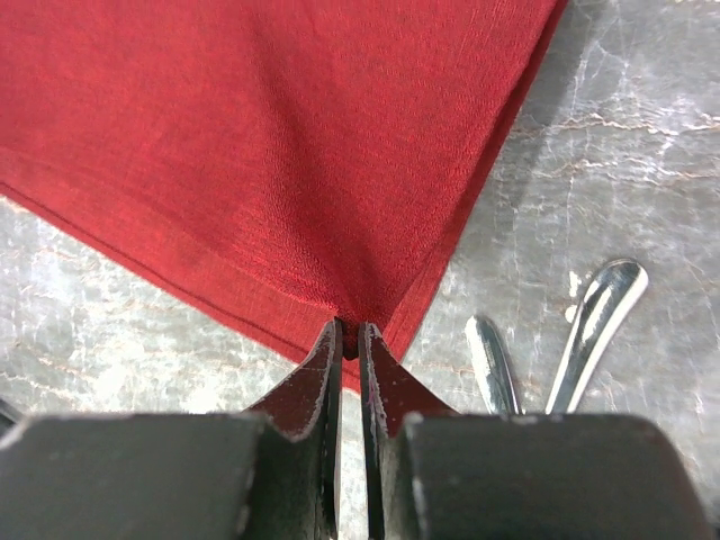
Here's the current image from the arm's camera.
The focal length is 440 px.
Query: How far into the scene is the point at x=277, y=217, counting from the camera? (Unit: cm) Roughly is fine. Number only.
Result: 20
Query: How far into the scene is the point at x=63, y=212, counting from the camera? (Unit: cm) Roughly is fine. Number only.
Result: 31
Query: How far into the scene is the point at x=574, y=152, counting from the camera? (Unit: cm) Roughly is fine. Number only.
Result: 19
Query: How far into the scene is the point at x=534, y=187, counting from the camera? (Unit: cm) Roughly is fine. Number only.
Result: 20
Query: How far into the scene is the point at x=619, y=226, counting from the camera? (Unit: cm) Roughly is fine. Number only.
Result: 19
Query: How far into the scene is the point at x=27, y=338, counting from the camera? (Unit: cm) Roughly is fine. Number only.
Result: 37
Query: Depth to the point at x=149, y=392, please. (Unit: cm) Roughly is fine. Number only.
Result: 32
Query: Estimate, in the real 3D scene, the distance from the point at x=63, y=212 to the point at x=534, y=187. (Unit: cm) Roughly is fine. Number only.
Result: 31
